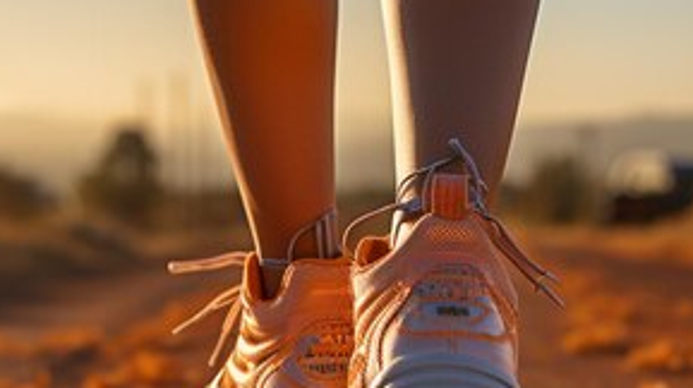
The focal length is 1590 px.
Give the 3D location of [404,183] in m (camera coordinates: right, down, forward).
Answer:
(0.08, -0.01, 2.13)

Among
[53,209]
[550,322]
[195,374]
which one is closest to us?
[195,374]

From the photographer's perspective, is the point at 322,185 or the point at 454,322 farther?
the point at 322,185

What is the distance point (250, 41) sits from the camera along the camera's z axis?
7.70 feet

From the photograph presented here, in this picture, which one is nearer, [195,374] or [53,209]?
[195,374]

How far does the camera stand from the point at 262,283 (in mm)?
2455

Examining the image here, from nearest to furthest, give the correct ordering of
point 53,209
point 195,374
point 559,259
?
1. point 195,374
2. point 559,259
3. point 53,209

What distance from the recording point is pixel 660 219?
67.7 metres

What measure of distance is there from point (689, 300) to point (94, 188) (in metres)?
65.6

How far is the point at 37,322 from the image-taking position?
11.9 meters

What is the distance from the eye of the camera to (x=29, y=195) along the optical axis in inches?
2227

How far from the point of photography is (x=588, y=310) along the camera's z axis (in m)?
8.71

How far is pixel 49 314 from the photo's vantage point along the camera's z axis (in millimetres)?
13023

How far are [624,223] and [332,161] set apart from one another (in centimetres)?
6545

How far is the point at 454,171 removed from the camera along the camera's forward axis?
208cm

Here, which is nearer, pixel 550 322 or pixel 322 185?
pixel 322 185

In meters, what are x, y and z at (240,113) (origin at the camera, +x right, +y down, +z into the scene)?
(-0.16, -0.12, 2.38)

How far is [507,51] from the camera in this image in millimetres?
2156

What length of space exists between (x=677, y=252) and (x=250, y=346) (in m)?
30.9

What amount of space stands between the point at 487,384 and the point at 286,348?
0.56m

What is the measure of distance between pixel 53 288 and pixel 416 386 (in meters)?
17.7

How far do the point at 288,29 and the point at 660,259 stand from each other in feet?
83.2

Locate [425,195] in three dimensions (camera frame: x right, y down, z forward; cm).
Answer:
(10, 0, 204)
